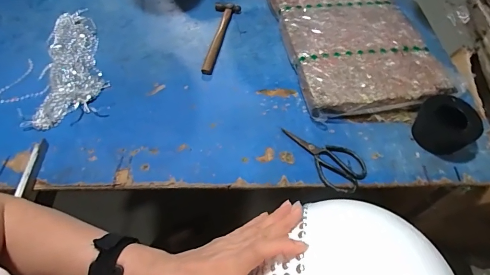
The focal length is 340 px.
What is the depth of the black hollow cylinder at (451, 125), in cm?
74.8
